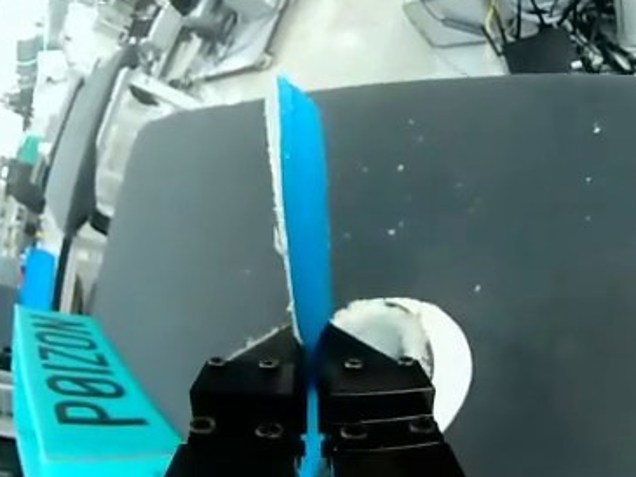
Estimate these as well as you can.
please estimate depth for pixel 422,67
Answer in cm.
It's roughly 109.4 centimeters from the lens.

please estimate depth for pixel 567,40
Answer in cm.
It's roughly 67.0 centimeters from the lens.

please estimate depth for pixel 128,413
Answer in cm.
It's roughly 33.9 centimeters from the lens.

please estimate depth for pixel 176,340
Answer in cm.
It's roughly 37.0 centimeters from the lens.

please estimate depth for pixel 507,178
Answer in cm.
It's roughly 18.3 centimeters from the lens.

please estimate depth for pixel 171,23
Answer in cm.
It's roughly 254.8 centimeters from the lens.

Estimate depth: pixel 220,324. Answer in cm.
32.3 centimeters from the camera.

